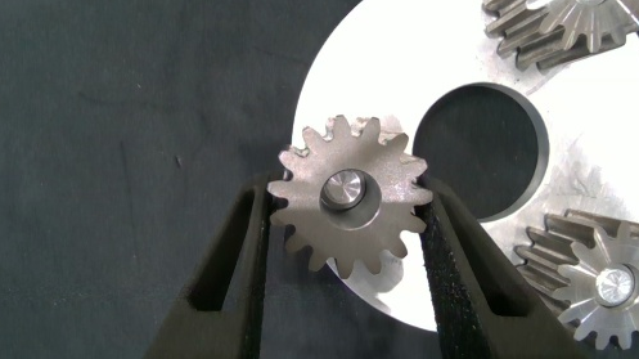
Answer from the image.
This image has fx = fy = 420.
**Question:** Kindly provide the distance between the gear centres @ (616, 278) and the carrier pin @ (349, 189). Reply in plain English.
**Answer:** Straight-line distance, the gear centres to the carrier pin: 8.9 cm.

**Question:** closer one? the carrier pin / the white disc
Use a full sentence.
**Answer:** For the carrier pin versus the white disc, closer to the camera is the carrier pin.

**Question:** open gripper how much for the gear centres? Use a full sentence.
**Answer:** To fit around the gear centres, the fingers should spread 1.1 cm.

